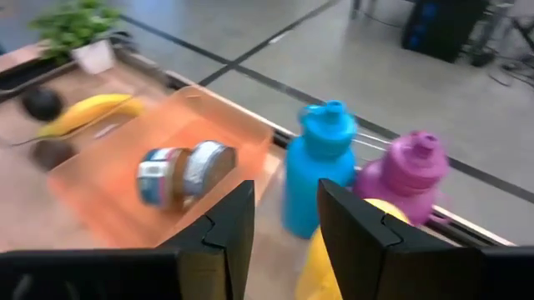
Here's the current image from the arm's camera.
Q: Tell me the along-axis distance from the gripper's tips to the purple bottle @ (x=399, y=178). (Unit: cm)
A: 10.3 centimeters.
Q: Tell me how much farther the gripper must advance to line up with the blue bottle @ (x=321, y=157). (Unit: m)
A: 0.139 meters.
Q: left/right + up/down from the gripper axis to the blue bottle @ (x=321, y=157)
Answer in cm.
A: 4.1 centimeters to the right, 4.3 centimeters down.
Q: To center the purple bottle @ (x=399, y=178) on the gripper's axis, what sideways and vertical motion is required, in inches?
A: 3.9 inches to the right, 1.8 inches down.
